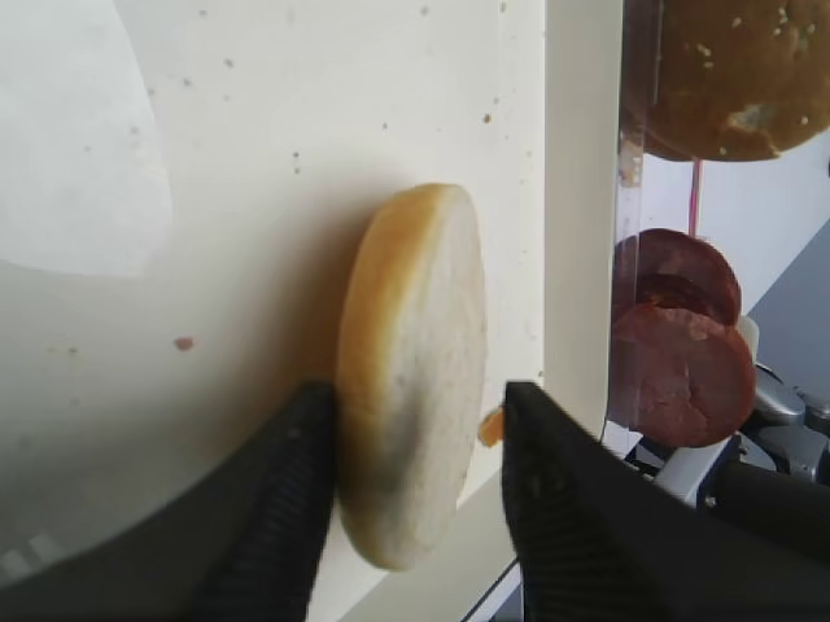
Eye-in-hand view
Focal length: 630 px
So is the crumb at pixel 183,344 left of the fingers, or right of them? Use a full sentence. The side of the gripper that the crumb at pixel 183,344 is on is the left.
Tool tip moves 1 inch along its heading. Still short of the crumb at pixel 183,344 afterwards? no
